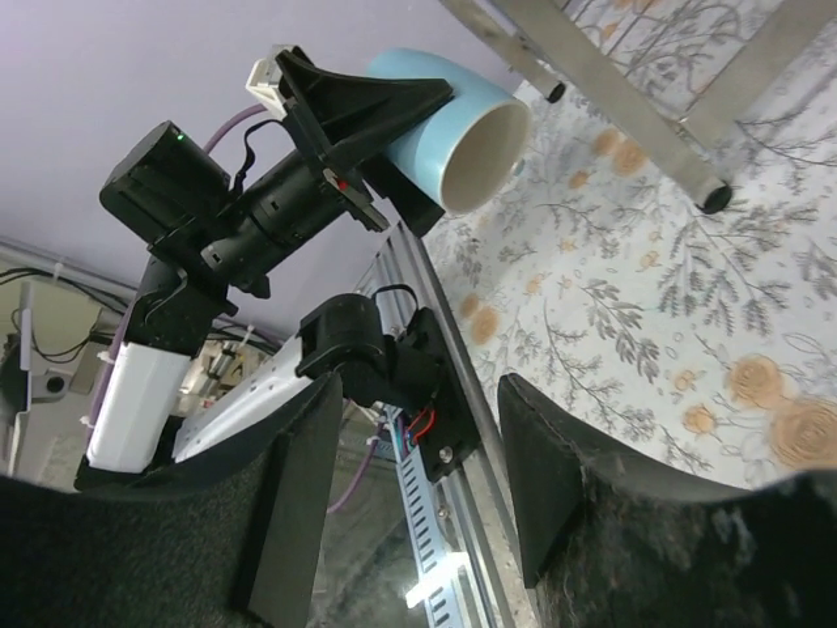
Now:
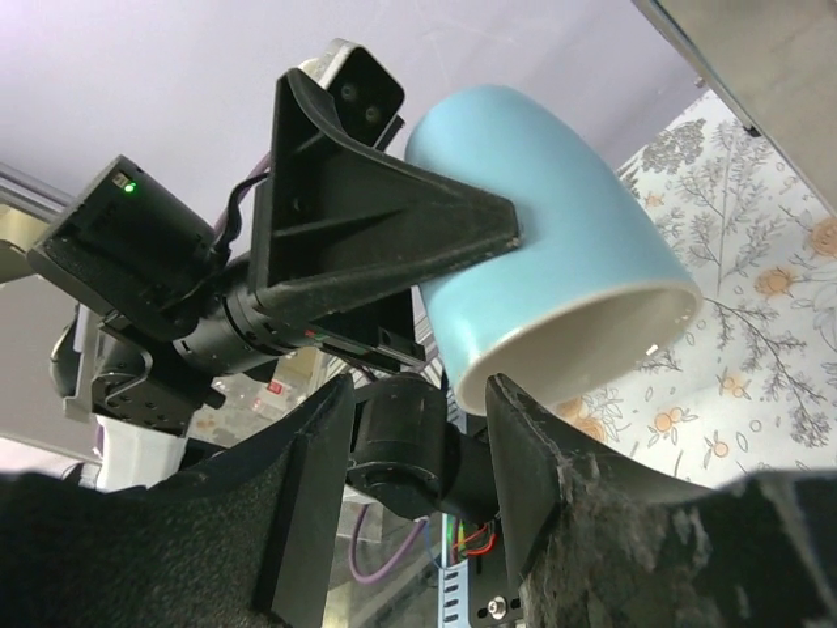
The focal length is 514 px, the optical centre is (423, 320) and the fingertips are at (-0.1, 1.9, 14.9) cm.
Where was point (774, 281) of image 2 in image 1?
[578, 179]
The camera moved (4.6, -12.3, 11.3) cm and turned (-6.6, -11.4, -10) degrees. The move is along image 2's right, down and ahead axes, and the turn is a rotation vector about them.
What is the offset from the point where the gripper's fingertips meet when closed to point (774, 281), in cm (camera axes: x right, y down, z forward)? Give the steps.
In image 1: (578, 179)
Lens distortion: small
Corrected for the turn = (578, 179) rotated by (6.6, 11.4, 10) degrees = (739, 140)
Disparity in y = 140 - 281 = -141 px
Pixels from centre = 140 - 320 = -180 px
Depth = (focal length · move down - pixels from centre · move ahead) / disparity = (514 · (-12.3) - (-180) · 11.3) / (-141) = (-6322.2 - (-2034)) / (-141) = -4288.2 / (-141) = 30.4 cm
Right of the camera ≈ 21.1 cm
Down from the camera ≈ -2.3 cm
Offset = (right, down, depth) - fingertips = (21.1, -2.3, 30.4) - (-0.1, 1.9, 14.9) = (21.2, -4.2, 15.5) cm
If I closed now, would that point be between the fingertips? no
